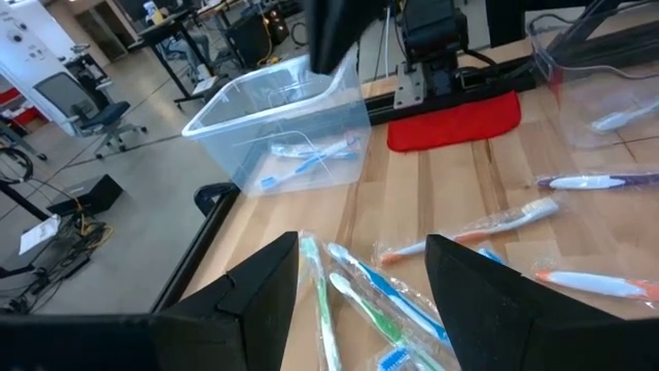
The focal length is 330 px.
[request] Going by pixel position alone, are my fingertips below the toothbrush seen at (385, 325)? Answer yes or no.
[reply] No.
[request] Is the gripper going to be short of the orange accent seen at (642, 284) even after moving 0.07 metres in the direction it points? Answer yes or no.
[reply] Yes.
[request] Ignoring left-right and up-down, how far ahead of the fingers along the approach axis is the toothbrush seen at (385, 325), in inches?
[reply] 5.9 inches.
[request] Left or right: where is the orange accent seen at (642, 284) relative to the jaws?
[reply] Right.
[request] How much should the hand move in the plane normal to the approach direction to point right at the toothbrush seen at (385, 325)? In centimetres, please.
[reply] Right by 3.8 centimetres, down by 16.7 centimetres.
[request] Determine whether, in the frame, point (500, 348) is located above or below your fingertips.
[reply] Below.
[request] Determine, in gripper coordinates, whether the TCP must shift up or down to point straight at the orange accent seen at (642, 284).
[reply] Down.
